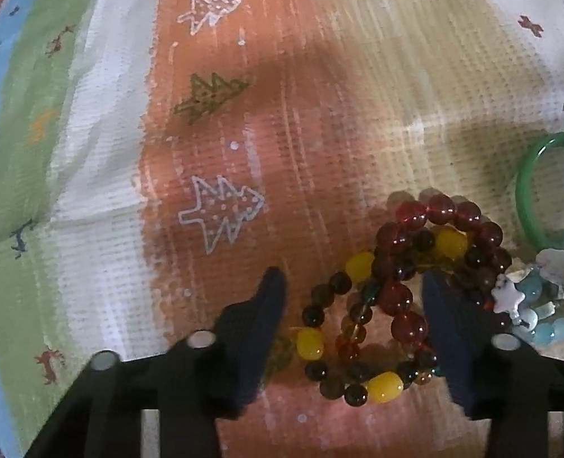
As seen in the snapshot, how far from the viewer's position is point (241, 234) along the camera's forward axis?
157 millimetres

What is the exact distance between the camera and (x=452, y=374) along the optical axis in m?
0.076

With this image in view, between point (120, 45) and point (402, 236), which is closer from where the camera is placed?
point (402, 236)

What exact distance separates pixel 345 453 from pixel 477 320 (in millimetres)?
97

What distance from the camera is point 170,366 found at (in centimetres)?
7.5

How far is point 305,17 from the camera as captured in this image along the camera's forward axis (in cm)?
16.9

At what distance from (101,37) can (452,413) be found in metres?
0.312

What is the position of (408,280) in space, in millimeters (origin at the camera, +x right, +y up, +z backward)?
(53, -22, -138)

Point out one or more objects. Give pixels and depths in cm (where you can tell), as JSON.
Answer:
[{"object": "red bead bracelet", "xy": [450, 214]}, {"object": "striped cloth", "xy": [347, 17], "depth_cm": 16.3}, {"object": "green bangle", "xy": [528, 214]}, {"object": "shell-and-star bracelet", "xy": [509, 296]}, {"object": "dark-and-yellow bead bracelet", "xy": [325, 346]}]

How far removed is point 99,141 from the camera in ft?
0.591

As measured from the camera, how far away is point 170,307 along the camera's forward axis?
0.509 feet

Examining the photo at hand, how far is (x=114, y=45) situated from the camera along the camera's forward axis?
19.5cm

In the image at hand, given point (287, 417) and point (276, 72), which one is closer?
point (287, 417)

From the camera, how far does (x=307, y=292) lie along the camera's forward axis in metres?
0.148

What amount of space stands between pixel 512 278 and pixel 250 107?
0.490 feet

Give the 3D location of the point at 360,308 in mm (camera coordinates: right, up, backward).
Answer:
(32, -34, -141)

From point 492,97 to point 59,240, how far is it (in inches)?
9.77

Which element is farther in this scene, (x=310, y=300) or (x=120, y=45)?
(x=120, y=45)
